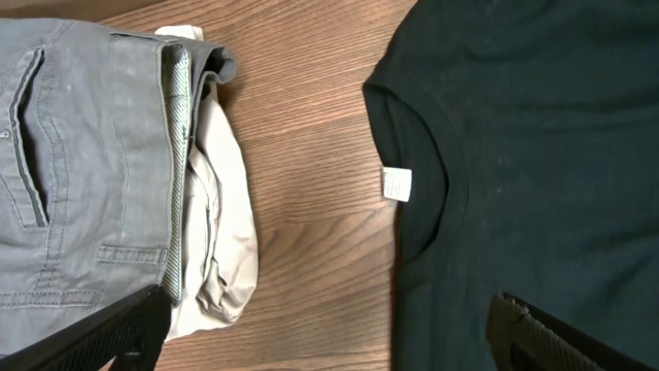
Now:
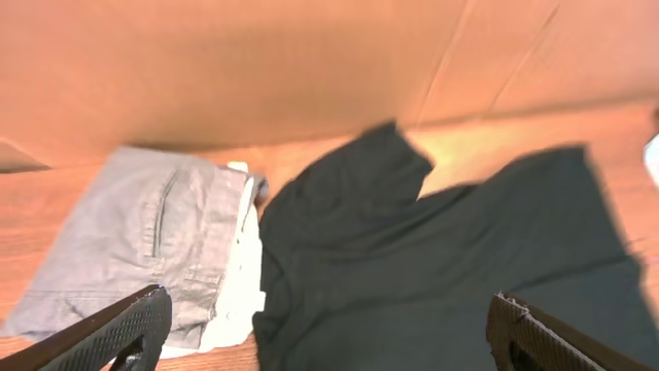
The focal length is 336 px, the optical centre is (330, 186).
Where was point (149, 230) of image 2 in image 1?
[13, 180]
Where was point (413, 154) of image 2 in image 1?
out of view
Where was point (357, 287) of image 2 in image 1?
[410, 221]
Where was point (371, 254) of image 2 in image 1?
[431, 163]
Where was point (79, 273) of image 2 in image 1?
out of view
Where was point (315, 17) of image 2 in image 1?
out of view
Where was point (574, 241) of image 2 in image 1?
out of view
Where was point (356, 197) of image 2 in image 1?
[400, 61]
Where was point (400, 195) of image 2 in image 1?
[482, 47]
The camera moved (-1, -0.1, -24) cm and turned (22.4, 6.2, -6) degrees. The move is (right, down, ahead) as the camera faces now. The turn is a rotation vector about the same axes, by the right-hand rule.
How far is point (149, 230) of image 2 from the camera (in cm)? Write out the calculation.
Match in image 1: (13, 180)
Lens distortion: small
Corrected for the turn = (13, 180) rotated by (-22.4, -6.2, 6) degrees = (-90, 282)
Parallax in x = -90 - 149 = -239 px
Pixels from centre = -90 - 330 = -420 px
Depth = (focal length · move right - pixels from centre · move ahead) / parallax = (336 · (-1) - (-420) · (-24)) / (-239) = (-336 - 10080) / (-239) = -10416 / (-239) = 43.6 cm
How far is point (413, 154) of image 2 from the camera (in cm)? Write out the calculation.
Match in image 1: out of view, so can't triangulate
Depth ≈ 61.4 cm
